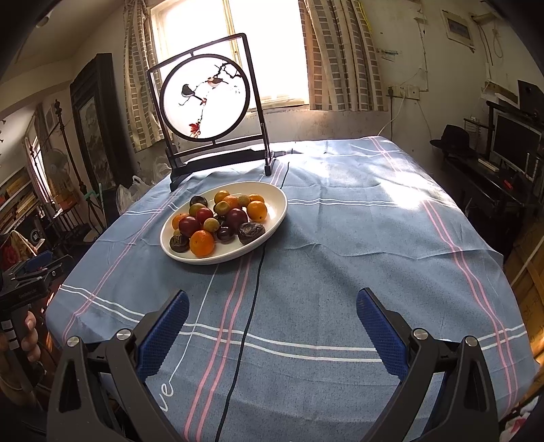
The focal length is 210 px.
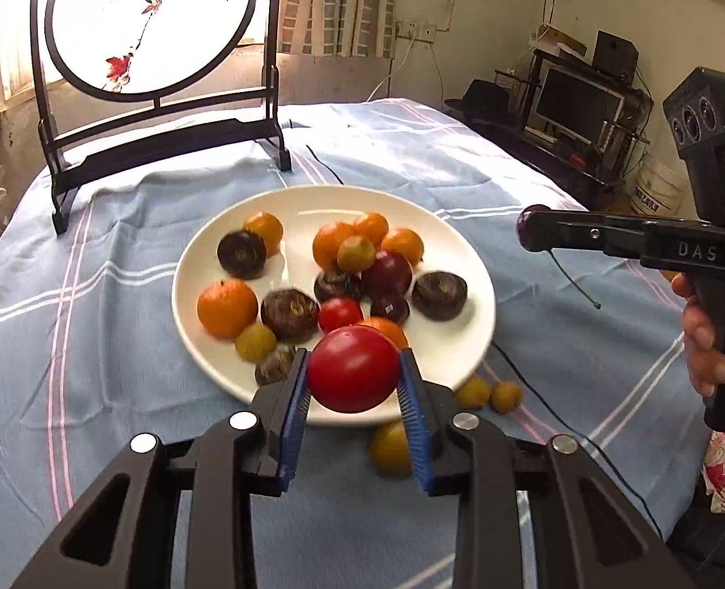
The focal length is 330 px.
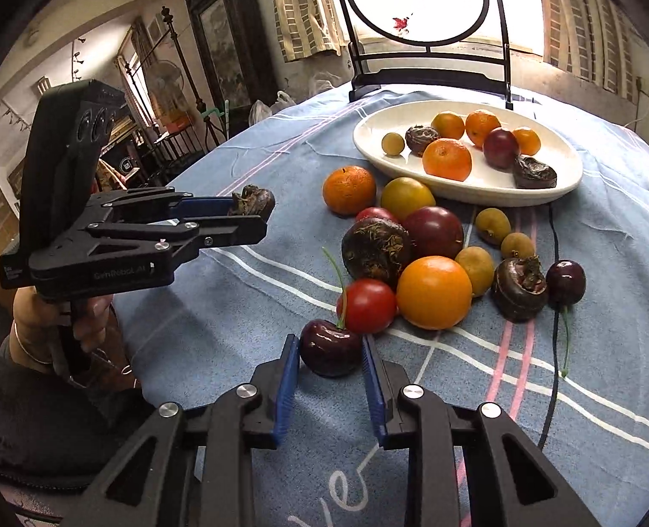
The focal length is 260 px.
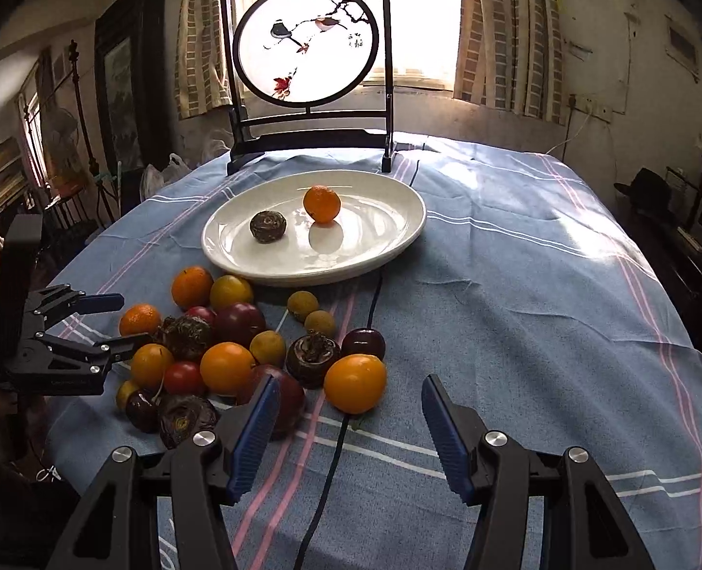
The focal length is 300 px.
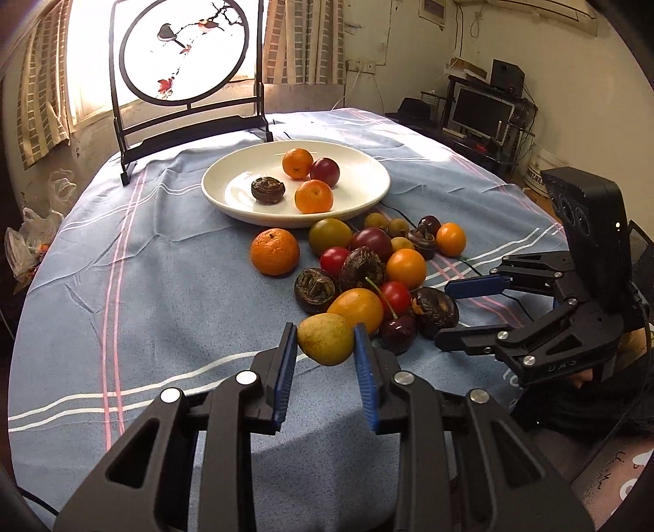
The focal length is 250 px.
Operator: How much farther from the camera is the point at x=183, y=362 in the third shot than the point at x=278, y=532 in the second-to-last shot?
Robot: 2.6 cm.
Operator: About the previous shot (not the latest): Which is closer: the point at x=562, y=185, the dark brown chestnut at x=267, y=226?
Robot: The dark brown chestnut at x=267, y=226.
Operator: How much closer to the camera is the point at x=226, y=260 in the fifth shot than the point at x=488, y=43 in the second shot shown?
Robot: 91.9 cm.
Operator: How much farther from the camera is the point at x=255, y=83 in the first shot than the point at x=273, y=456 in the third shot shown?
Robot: 40.4 cm.
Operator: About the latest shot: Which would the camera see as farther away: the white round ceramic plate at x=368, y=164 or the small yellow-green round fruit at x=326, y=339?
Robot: The white round ceramic plate.
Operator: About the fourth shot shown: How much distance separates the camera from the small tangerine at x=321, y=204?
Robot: 33.3 cm.
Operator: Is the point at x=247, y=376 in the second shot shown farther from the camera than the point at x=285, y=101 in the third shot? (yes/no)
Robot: No.
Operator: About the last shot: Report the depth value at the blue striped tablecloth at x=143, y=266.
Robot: 21.9 cm.
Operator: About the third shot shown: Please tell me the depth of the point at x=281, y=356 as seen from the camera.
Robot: 10.1 cm.
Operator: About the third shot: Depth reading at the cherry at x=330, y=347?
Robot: 11.2 cm.
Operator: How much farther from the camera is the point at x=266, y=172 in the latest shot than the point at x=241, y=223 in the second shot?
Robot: 7.4 cm.
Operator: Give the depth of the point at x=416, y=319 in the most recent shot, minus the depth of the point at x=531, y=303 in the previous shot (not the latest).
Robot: -6.4 cm.
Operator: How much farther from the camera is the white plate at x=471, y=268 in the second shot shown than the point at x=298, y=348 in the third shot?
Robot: 16.7 cm.
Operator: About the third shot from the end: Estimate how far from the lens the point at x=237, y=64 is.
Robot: 126.1 cm.
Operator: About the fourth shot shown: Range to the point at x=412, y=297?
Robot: 25.6 cm.
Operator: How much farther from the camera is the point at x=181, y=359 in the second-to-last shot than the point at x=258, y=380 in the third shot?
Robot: 10.4 cm.
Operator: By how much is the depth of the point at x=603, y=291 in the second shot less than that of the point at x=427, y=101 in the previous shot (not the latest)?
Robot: 72.2 cm.
